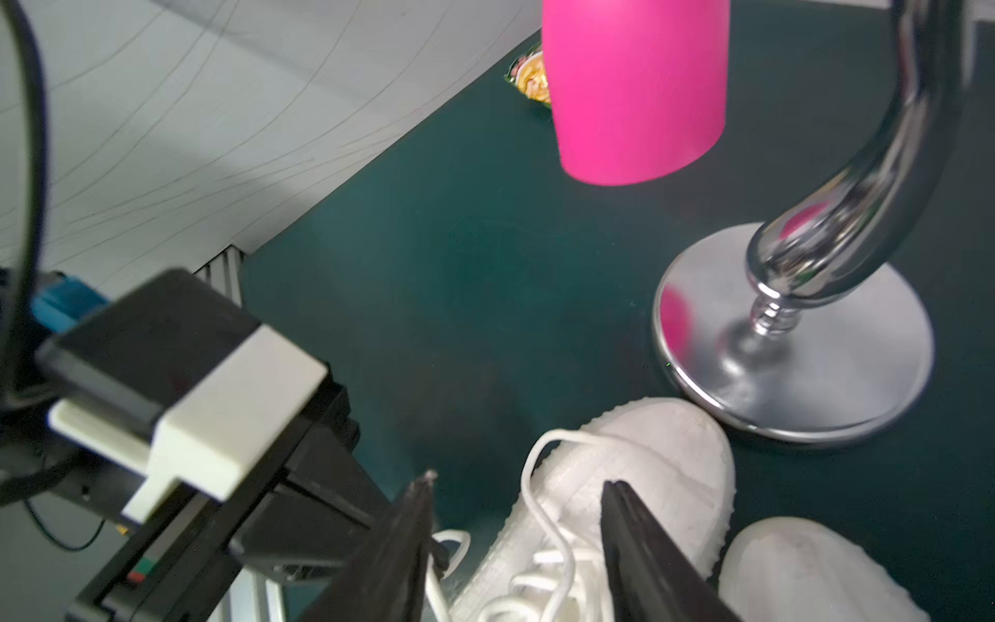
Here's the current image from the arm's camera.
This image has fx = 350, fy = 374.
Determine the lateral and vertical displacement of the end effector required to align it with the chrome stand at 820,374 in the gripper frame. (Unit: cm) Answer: 18.4 centimetres right, then 3.8 centimetres down
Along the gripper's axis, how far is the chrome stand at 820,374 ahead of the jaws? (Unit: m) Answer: 0.105 metres
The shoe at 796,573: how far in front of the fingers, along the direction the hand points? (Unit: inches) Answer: 1.2 inches
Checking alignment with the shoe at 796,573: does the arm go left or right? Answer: right
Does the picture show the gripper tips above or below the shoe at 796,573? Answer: above
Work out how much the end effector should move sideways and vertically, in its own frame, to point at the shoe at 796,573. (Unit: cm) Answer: 13.4 centimetres right, then 8.8 centimetres down
